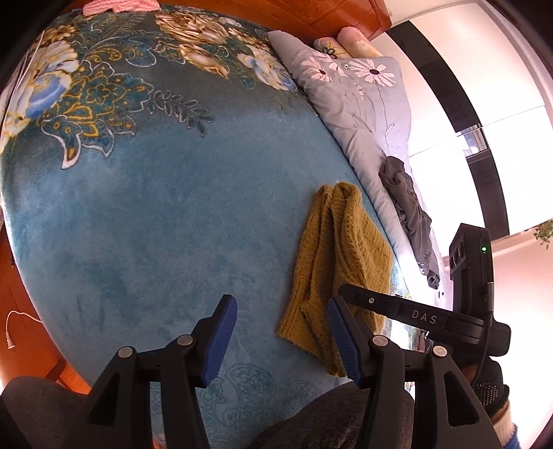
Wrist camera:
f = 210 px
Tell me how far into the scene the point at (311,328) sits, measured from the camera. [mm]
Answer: 268
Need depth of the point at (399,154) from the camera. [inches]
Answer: 36.8
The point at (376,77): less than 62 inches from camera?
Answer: Yes.
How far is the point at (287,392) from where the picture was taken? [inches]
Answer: 8.5
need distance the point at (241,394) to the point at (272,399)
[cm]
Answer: 4.6
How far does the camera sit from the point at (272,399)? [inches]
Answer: 7.9
